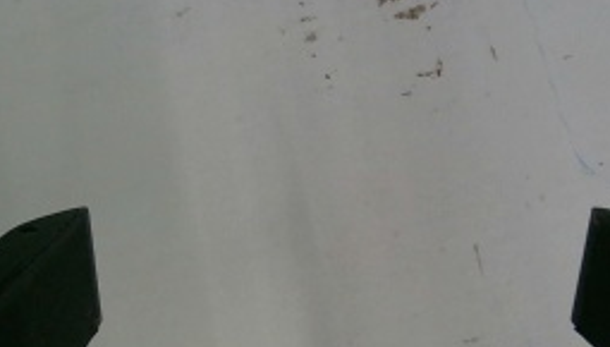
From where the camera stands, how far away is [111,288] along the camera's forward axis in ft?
0.813

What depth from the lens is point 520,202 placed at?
26.4 cm

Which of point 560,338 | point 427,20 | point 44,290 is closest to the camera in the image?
point 44,290

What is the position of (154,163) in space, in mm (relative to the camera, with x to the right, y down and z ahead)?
(-76, -5, 259)

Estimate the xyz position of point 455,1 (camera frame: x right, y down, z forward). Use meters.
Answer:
(0.079, -0.091, 0.281)

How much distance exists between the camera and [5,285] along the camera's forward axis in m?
0.068

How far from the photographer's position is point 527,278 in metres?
0.258

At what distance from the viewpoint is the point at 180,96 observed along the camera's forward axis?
0.265m

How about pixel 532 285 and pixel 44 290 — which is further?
pixel 532 285

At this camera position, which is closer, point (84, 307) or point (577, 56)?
point (84, 307)

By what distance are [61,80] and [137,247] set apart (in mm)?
95

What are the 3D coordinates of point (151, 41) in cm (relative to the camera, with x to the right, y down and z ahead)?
(-7.9, -6.8, 26.9)

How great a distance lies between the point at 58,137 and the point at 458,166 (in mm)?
202

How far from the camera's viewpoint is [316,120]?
0.267m

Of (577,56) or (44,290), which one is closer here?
(44,290)

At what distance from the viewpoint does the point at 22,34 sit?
267 millimetres

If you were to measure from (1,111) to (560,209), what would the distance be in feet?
0.943

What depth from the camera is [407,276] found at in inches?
10.05

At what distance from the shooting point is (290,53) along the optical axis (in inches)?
10.70

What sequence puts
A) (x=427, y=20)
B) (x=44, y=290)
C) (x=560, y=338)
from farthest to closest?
1. (x=427, y=20)
2. (x=560, y=338)
3. (x=44, y=290)

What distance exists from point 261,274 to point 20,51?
0.555ft

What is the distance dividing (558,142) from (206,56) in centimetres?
18.6

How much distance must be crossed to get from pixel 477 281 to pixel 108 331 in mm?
181
